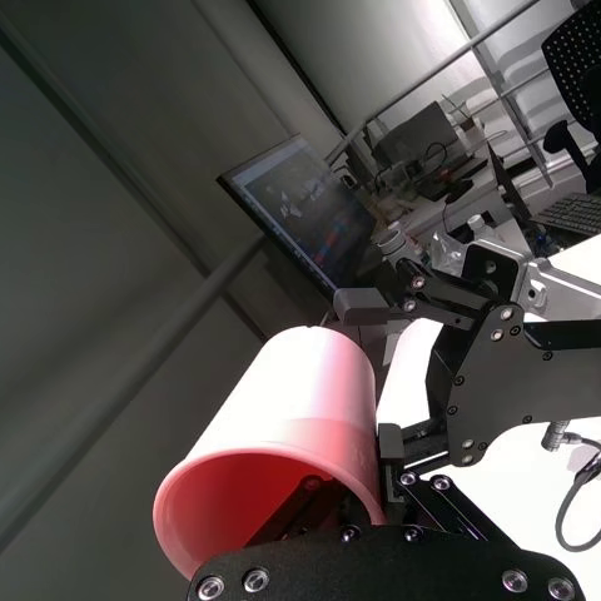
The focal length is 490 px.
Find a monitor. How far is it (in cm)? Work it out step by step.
Location: (288, 188)
Endpoints: (258, 157), (358, 267)
Size in the image = √((358 - 258)² + (267 - 157)²) = 149 px
True size ≈ 37.4 cm
Depth = focal length × true size / size in the image = 490 × 37.4 / 149 = 123.0 cm
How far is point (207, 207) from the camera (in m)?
1.553
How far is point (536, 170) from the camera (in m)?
2.934
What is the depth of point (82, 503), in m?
0.823
